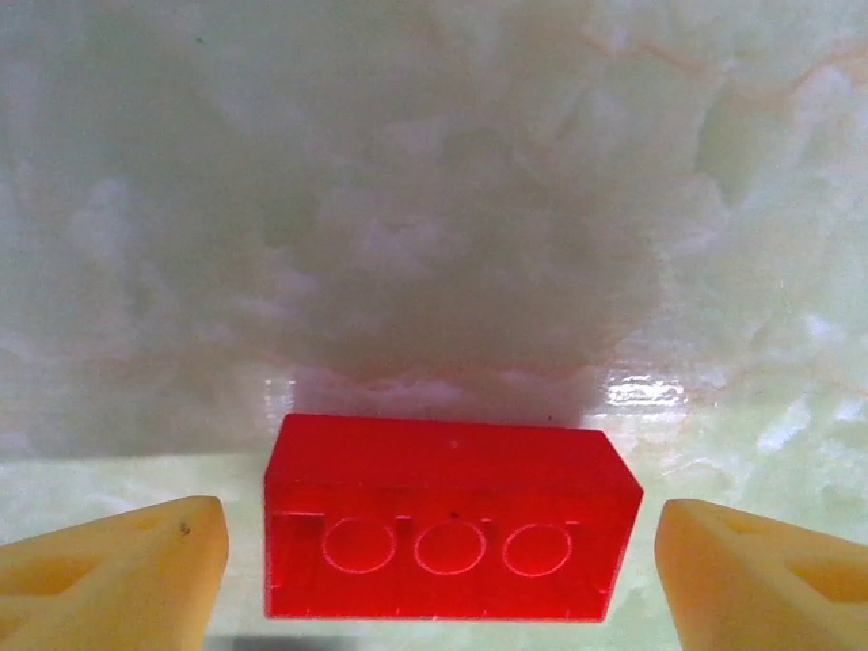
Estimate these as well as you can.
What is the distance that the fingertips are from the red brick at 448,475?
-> 0.5 centimeters.
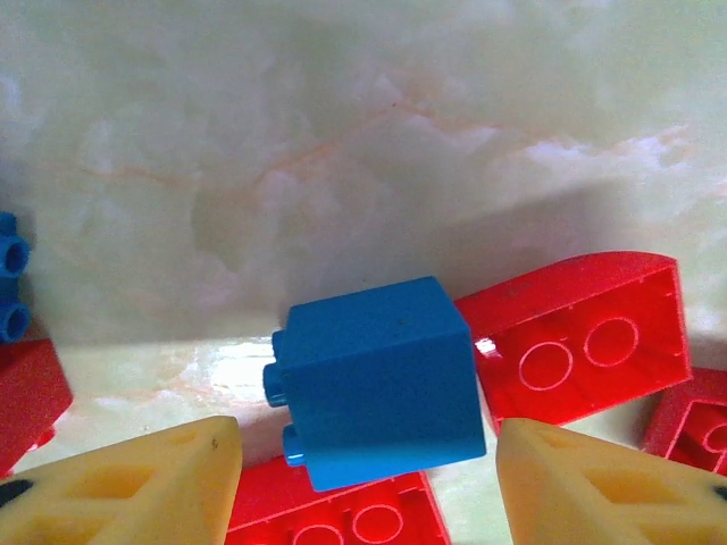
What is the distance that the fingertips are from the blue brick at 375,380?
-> 1.1 centimeters.
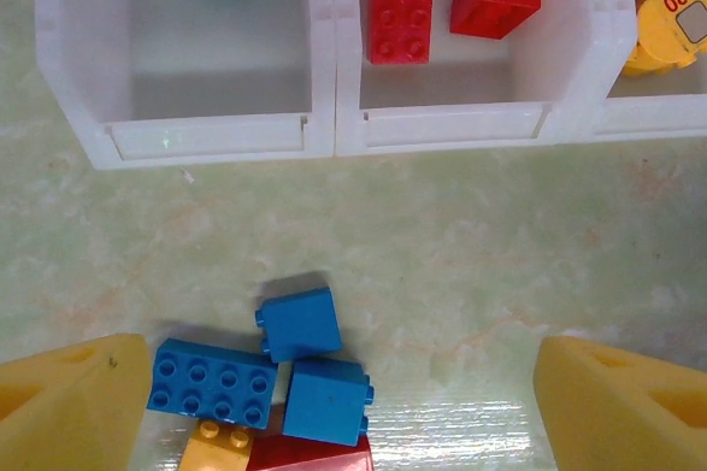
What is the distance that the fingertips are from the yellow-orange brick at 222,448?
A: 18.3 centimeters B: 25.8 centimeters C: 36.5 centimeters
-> A
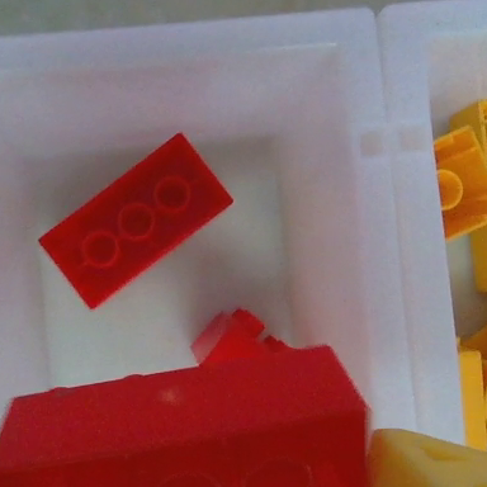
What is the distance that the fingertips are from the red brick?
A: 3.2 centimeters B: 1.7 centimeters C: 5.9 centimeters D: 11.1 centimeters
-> B
